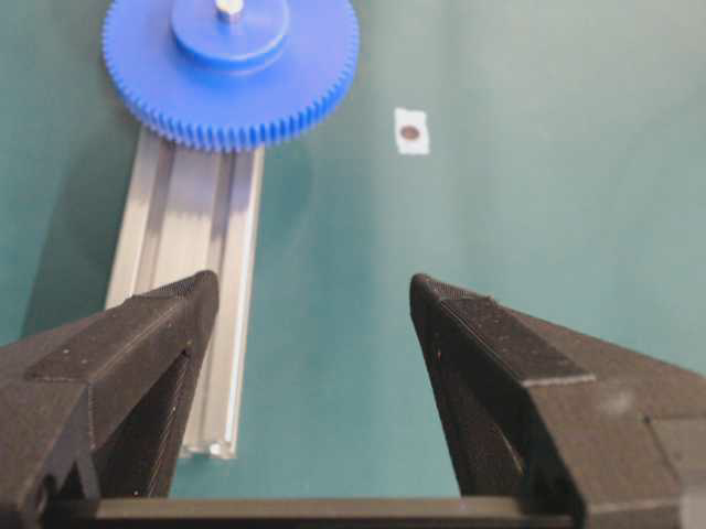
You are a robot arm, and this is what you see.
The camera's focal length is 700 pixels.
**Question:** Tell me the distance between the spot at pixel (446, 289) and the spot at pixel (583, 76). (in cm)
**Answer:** 34.2 cm

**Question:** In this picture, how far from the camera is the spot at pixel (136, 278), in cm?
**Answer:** 31.8 cm

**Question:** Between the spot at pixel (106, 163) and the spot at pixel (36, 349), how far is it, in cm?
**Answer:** 28.9 cm

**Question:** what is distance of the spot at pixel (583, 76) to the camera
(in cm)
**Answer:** 43.5 cm

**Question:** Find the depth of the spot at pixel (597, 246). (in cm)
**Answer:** 37.3 cm

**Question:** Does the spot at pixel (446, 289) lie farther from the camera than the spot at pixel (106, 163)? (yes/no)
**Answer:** no

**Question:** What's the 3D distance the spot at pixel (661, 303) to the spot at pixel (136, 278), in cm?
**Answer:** 26.0 cm

